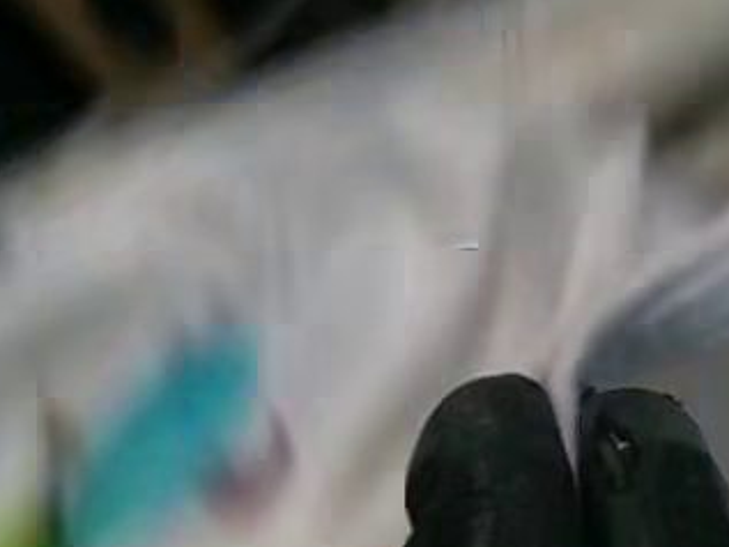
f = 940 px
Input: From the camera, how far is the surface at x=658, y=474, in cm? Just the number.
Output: 7.0
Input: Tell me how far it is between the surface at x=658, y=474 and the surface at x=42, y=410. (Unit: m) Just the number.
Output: 0.203
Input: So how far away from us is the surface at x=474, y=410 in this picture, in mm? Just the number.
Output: 84
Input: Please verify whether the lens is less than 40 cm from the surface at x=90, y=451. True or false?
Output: true
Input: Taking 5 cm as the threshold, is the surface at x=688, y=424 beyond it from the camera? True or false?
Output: true
